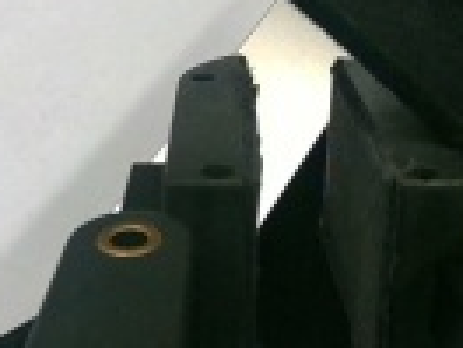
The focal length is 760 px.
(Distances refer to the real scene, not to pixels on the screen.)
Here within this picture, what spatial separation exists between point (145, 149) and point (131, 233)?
0.316 ft

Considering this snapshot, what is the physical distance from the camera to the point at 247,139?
0.092m

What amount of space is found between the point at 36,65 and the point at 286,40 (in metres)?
0.062

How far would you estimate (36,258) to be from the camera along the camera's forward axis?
0.160 m

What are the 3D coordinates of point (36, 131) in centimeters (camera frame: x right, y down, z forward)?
(-4.5, -1.0, 17.9)

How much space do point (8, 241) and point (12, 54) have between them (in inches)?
2.14

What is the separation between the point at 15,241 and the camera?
16.3cm

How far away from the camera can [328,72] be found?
176mm

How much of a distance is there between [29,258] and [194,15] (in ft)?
0.246

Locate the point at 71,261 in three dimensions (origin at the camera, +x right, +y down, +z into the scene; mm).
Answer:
(-15, 8, 73)

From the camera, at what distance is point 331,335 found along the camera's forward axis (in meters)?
0.136

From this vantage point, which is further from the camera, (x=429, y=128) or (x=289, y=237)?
(x=289, y=237)

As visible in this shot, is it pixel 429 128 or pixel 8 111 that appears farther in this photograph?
pixel 8 111

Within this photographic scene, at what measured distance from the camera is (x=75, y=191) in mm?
168

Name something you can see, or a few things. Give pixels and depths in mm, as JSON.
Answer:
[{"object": "metal plate", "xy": [289, 89], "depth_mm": 175}]

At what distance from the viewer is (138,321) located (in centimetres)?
6.5

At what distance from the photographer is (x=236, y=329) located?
8.5 centimetres
